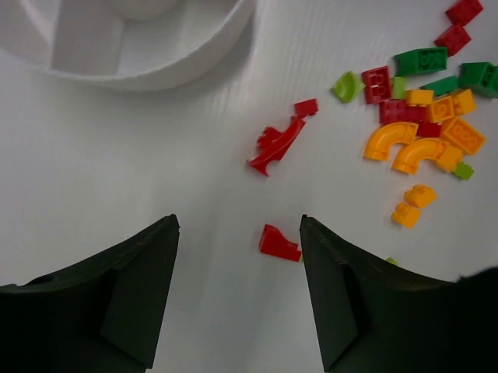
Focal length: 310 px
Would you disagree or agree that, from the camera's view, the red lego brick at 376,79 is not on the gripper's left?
Agree
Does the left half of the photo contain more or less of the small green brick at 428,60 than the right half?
Less
